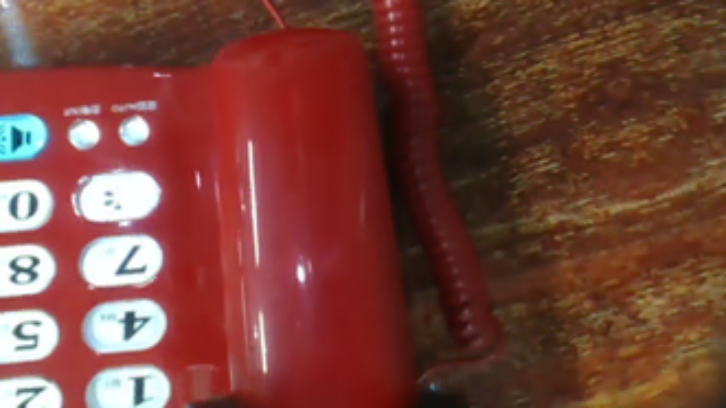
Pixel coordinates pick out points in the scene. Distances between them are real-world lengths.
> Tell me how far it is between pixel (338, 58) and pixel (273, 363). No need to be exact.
About 0.09 meters
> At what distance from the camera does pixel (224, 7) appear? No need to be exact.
About 0.31 meters
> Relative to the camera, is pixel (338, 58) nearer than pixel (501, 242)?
Yes
